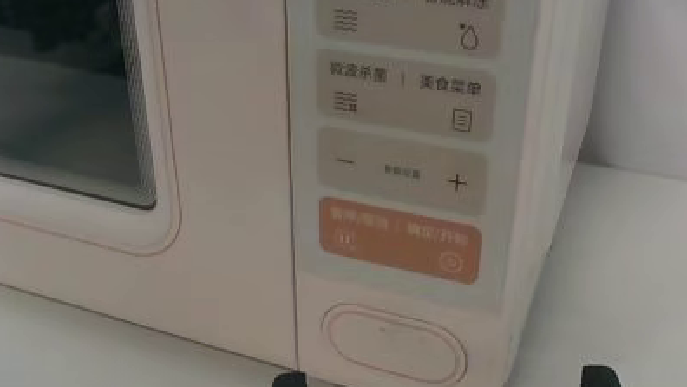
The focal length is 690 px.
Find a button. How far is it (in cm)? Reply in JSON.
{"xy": [396, 344], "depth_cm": 25.7}
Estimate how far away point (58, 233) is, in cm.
29.9
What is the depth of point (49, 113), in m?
0.277
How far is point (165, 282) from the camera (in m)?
0.287
